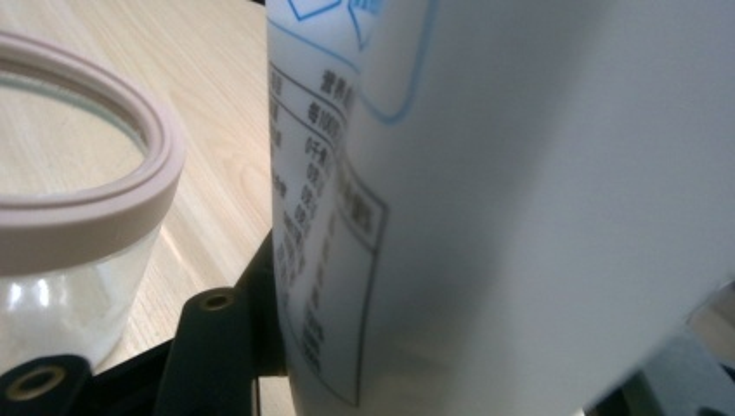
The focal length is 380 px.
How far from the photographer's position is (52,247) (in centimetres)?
7.4

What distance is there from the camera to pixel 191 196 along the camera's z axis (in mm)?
229

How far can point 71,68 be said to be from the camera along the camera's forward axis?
0.366ft

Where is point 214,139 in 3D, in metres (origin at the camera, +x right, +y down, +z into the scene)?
(-0.113, -0.052, 0.280)

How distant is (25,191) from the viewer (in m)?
0.177

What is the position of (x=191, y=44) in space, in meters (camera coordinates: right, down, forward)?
(-0.171, -0.162, 0.367)

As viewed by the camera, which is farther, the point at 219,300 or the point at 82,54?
the point at 82,54

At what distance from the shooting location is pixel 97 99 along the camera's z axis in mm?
117

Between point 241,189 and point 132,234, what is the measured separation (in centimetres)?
16.9

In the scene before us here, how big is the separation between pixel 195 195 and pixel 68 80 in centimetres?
12.3

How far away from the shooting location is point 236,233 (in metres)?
0.227

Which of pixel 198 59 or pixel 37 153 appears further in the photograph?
pixel 198 59

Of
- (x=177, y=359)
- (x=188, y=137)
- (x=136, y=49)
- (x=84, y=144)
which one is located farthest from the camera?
(x=136, y=49)

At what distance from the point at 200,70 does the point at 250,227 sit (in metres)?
0.190

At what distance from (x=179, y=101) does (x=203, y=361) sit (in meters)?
0.282

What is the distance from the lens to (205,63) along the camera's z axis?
355 millimetres

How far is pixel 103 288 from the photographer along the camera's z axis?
0.163m

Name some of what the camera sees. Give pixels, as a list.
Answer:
- carton (486, 189)
